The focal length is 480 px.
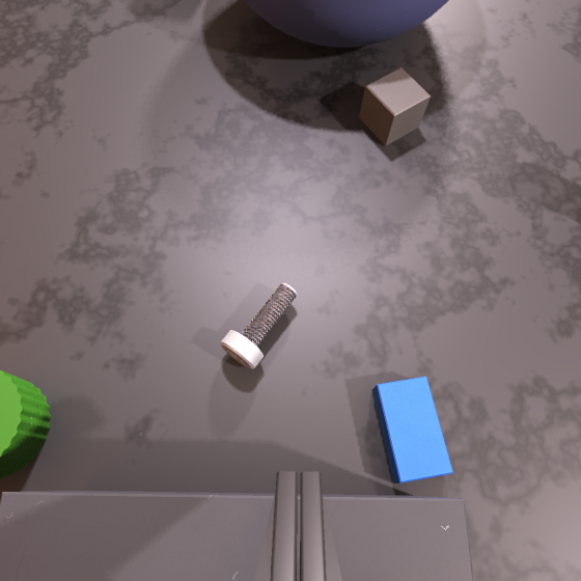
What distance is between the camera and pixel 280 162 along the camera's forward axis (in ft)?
1.033

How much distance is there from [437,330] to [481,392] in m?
0.041

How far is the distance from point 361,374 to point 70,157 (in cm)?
23.4

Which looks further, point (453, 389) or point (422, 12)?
point (422, 12)

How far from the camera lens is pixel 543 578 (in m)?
0.225

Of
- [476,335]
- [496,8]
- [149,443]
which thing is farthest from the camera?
[496,8]

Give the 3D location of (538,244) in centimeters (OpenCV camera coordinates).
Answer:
(15.4, -2.9, 29.4)

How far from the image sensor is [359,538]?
16.6 centimetres

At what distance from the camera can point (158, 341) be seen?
0.267 meters

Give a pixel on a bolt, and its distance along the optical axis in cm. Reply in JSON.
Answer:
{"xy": [258, 328], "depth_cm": 25.4}

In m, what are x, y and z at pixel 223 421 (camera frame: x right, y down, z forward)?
(-0.035, 0.069, 0.251)

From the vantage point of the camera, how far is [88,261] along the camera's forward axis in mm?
285

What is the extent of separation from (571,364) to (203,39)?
1.089ft

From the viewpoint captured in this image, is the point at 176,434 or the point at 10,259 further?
the point at 10,259

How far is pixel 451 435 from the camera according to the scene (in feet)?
0.819

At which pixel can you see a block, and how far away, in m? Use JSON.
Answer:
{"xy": [411, 431], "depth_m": 0.235}

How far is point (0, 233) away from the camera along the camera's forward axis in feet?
0.957

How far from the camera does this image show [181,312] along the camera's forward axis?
27.4 centimetres

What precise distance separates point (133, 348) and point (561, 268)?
0.257m
